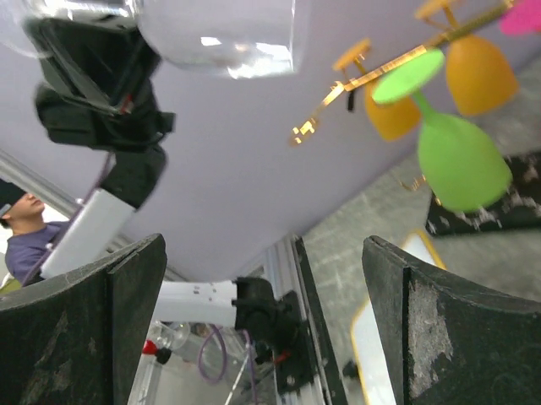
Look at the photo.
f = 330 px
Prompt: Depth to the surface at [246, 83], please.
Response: Close to 67.4 centimetres.

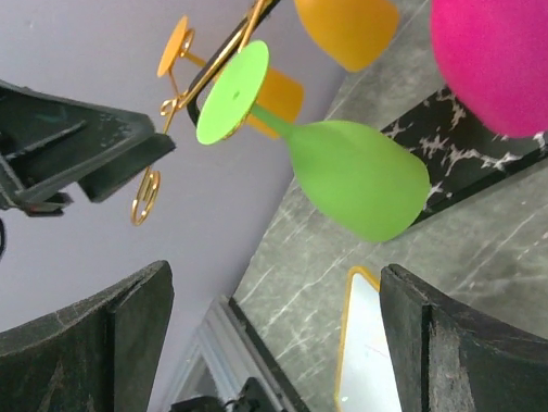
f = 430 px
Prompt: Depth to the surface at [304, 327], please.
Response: Close to 58.8 centimetres.

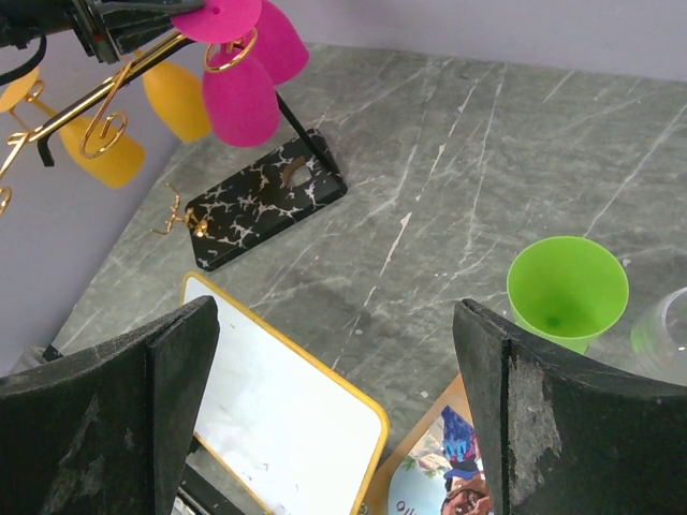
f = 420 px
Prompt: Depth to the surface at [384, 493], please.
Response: Close to 44.6 centimetres.

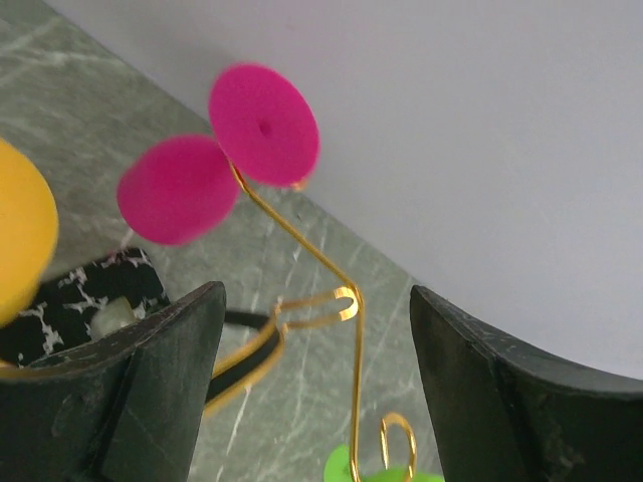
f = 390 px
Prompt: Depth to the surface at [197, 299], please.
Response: Close to 12.3 centimetres.

